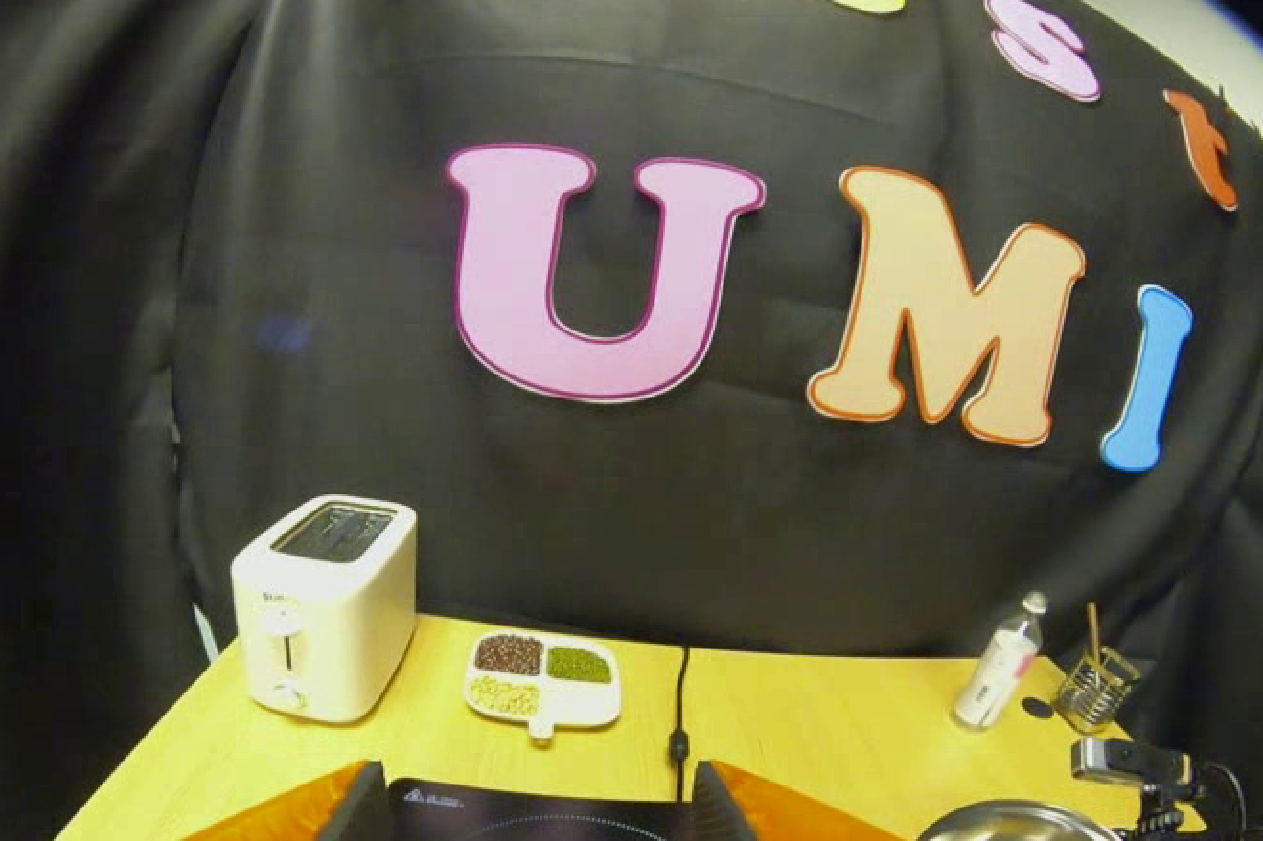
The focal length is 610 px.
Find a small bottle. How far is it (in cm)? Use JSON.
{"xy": [1014, 642], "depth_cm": 50.2}
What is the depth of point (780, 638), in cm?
70.3
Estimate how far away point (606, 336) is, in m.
0.603
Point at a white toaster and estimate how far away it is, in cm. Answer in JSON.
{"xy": [324, 566], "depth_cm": 49.4}
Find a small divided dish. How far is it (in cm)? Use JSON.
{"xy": [537, 677], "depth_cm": 60.2}
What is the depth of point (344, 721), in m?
0.496
